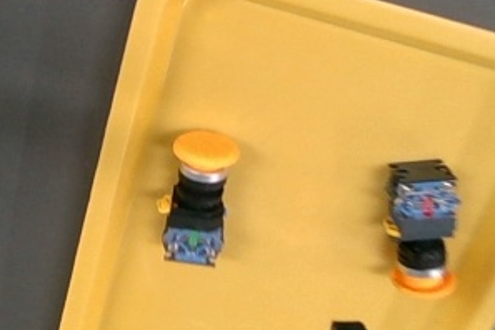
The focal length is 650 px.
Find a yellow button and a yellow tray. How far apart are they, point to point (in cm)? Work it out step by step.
Yellow button: pixel (209, 152), depth ≈ 37.0 cm
Yellow tray: pixel (330, 82), depth ≈ 38.1 cm
Gap in the image plane ≈ 8.3 cm
Depth gap = 38.1 - 37.0 = 1.1 cm
Distance = sqrt(gap in the image plane^2 + depth gap^2) = sqrt(8.3^2 + 1.1^2) = 8.4 cm
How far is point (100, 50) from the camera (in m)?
0.387
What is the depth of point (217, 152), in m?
0.371
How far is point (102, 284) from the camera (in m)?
0.430
